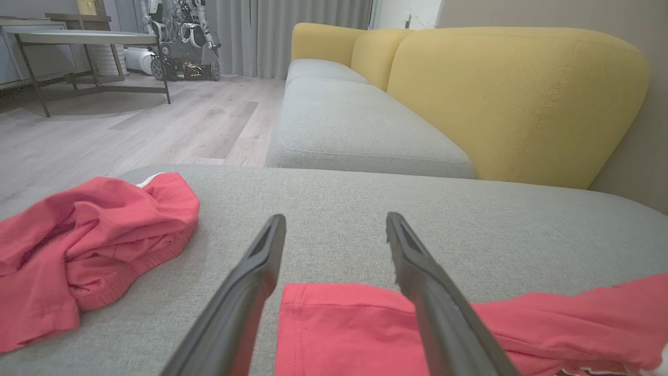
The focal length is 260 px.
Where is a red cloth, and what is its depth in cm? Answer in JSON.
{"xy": [110, 227], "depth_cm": 18.2}
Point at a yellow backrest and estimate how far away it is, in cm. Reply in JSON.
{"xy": [529, 92], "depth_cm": 59.1}
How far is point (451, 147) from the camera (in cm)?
72.6
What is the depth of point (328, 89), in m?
1.141
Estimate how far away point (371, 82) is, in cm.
185.0
